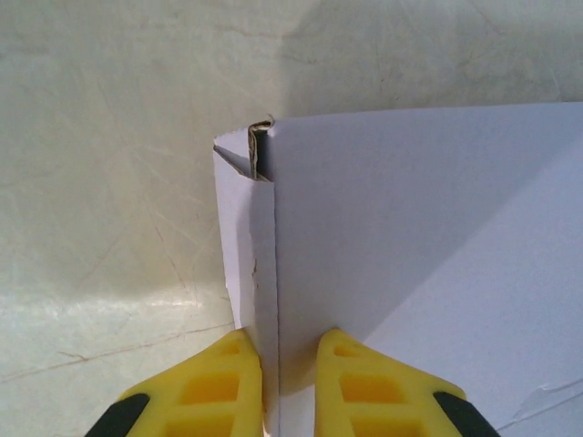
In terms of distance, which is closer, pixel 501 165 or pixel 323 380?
pixel 323 380

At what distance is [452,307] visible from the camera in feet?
0.366

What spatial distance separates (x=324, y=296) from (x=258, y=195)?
0.031 metres

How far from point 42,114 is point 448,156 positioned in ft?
0.317

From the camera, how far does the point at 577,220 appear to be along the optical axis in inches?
4.89

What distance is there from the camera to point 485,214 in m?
0.103

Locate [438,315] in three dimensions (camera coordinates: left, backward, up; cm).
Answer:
(-4.7, -11.0, -3.0)

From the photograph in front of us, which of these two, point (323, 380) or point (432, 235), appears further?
point (432, 235)

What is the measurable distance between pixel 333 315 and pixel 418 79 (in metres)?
0.082

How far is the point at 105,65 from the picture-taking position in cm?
8.1

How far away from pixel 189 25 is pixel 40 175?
50mm

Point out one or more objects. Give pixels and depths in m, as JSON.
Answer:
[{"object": "paper box", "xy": [410, 228], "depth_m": 0.093}]

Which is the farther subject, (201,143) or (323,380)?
(201,143)

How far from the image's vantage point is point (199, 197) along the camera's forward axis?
0.100 meters

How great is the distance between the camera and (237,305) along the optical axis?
0.101 metres

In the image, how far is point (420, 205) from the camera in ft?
0.300

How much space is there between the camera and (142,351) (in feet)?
0.359

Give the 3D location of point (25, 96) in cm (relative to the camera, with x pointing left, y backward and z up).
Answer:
(5.7, -7.7, 2.7)
